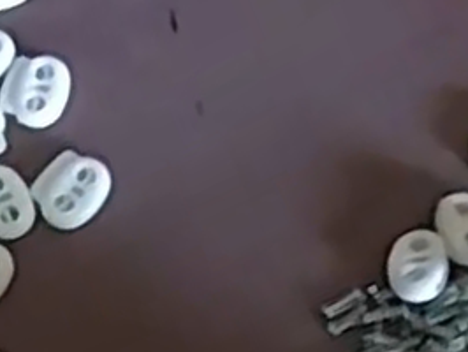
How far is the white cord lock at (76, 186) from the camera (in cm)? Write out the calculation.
Edges: (102, 161), (44, 221)
Physical size ≈ 2.4 cm
Apparent size = sqrt((102 - 44)^2 + (221 - 161)^2) = 83 px
Focal length ≈ 1190 px
Distance from the camera = focal length * physical size / apparent size = 1190 * 2.4 / 83 = 34.4 cm
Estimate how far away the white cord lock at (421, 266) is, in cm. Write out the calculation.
Edges: (417, 228), (417, 305)
Physical size ≈ 2.1 cm
Apparent size = 305 - 228 = 77 px
Distance from the camera = focal length * physical size / apparent size = 1190 * 2.1 / 77 = 32.5 cm
